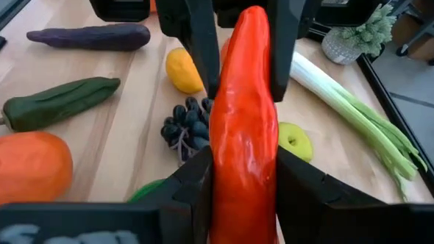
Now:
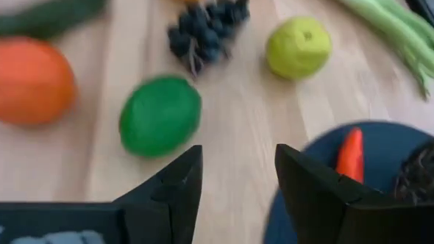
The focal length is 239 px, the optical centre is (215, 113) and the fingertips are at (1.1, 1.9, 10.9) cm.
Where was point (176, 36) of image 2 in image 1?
[169, 127]
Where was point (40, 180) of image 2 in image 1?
out of view
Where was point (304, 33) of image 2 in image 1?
[288, 138]
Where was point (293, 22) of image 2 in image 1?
[279, 128]
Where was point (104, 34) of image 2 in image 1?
[107, 118]
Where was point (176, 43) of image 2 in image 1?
[168, 133]
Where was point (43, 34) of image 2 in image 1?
[51, 119]
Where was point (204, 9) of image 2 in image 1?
[199, 104]
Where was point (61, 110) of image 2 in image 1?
[53, 196]
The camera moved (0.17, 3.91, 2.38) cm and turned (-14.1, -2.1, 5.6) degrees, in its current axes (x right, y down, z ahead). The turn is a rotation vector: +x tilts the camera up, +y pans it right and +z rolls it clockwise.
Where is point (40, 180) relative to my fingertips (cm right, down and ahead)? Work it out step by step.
Same point in image 1: out of view, so can't triangulate
Depth by eye ≈ 20.4 cm
Right of the camera ≈ -15.2 cm
Down from the camera ≈ 5.8 cm
Offset = (right, down, depth) − fingertips = (-15.2, 5.8, 20.4) − (1.1, 1.9, 10.9) = (-16.3, 3.9, 9.5) cm
Between the fingers? no
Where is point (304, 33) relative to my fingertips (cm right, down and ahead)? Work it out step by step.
Same point in image 1: (288, 138)
Lens distortion: small
With the camera's turn undone = (288, 138) rotated by (14.1, 2.1, -5.6) degrees = (298, 71)
Disparity in y = 71 − 33 = 38 px
Pixels from centre = 71 − 113 = -42 px
Depth = (focal length × move down − pixels from centre × move ahead) / disparity = (239 × 3.91 − (-42) × 2.38) / 38 = (934.49 − (-99.96)) / 38 = 1034.45 / 38 = 27.2 cm
Right of the camera = (x − centre x) × depth / focal length = (304 − 215) × 27.2 / 239 = 10.1 cm
Down from the camera = (y − centre y) × depth / focal length = (33 − 113) × 27.2 / 239 = -9.1 cm
Offset = (right, down, depth) − fingertips = (10.1, -9.1, 27.2) − (1.1, 1.9, 10.9) = (9.0, -11.0, 16.3) cm
Between the fingers? no
